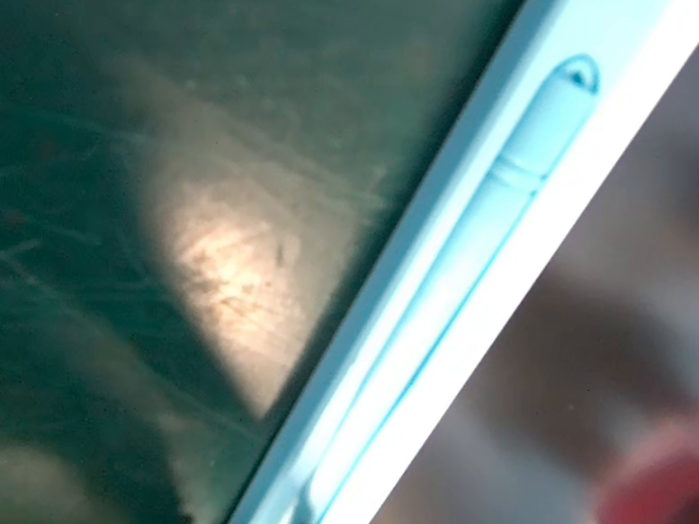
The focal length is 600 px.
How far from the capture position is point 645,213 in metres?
0.095

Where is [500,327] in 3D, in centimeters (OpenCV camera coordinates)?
(2.1, 0.8, 9.5)

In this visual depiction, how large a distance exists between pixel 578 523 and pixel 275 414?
99mm

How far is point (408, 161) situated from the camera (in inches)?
2.79

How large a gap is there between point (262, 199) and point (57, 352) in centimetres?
2.8

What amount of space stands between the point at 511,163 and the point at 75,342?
0.178 feet

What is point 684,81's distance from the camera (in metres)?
0.082

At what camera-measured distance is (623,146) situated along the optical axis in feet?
0.275

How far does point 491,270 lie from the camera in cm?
8.6

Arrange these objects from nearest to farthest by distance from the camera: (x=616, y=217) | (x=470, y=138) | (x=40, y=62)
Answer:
(x=40, y=62)
(x=470, y=138)
(x=616, y=217)

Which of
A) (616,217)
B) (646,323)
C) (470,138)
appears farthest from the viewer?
(646,323)

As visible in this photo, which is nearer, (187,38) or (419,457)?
(187,38)

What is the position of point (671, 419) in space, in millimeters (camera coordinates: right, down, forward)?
(66, 29, 148)

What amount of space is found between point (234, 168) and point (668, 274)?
0.262ft

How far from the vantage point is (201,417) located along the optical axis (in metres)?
0.083

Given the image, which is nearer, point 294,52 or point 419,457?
point 294,52

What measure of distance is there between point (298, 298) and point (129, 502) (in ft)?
0.123

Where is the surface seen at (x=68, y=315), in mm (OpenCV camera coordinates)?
(-30, 5, 62)

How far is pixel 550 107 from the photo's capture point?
0.073m

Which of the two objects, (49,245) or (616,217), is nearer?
(49,245)

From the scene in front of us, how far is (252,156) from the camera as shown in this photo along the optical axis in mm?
61

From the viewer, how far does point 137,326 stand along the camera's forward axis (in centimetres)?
6.8

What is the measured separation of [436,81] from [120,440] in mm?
57
